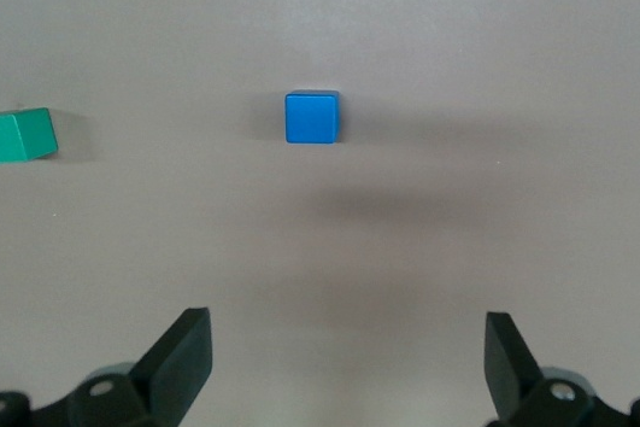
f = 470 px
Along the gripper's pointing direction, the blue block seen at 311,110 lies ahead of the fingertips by 31.4 centimeters.
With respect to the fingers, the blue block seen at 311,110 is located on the left.
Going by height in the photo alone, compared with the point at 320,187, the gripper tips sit lower.
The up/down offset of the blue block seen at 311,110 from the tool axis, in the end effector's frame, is 6.5 centimeters up.
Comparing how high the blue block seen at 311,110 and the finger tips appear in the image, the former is higher.
